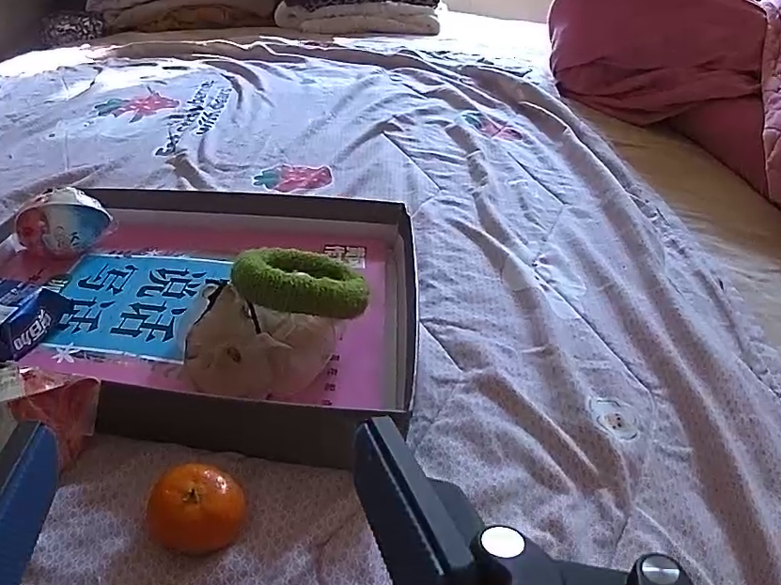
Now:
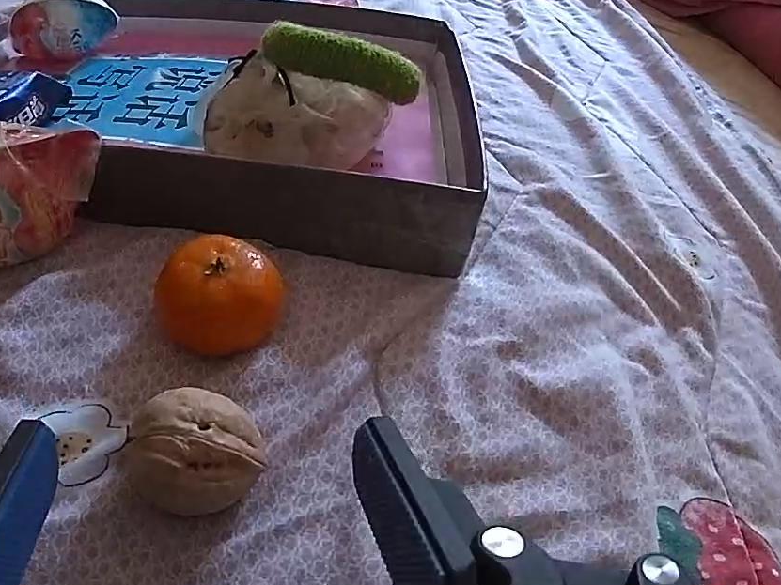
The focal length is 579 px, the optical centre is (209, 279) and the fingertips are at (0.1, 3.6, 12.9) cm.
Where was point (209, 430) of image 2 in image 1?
out of view
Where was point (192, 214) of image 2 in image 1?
[177, 433]
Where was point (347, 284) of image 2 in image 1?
[300, 489]
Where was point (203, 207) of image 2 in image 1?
[186, 429]
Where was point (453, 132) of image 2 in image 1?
[401, 333]
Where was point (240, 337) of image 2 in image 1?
[212, 542]
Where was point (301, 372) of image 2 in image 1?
[260, 564]
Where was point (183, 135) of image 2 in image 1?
[169, 348]
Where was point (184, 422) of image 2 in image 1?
out of view
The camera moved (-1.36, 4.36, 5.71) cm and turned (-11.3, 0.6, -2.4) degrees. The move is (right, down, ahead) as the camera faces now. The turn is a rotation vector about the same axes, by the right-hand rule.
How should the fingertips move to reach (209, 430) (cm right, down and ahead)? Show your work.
Same point in image 1: out of view, so can't triangulate
Estimated depth ≈ 13.6 cm
Right of the camera = (x - centre x) · depth / focal length = (209 - 209) · 13.6 / 579 = 0.0 cm
Down from the camera = (y - centre y) · depth / focal length = (430 - 279) · 13.6 / 579 = 3.5 cm
Offset = (right, down, depth) - fingertips = (0.0, 3.5, 13.6) - (0.1, 3.6, 12.9) = (-0.1, -0.1, 0.7) cm
Would the fingertips close on that exact spot? maybe
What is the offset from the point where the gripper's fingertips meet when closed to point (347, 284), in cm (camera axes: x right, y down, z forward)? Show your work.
Same point in image 1: (300, 489)
Lens distortion: too large to triangulate
Estimated depth ≈ 20.1 cm
Right of the camera = (x - centre x) · depth / focal length = (347 - 209) · 20.1 / 579 = 4.8 cm
Down from the camera = (y - centre y) · depth / focal length = (284 - 279) · 20.1 / 579 = 0.2 cm
Offset = (right, down, depth) - fingertips = (4.8, 0.2, 20.1) - (0.1, 3.6, 12.9) = (4.7, -3.4, 7.2) cm
Would the fingertips close on that exact spot? no
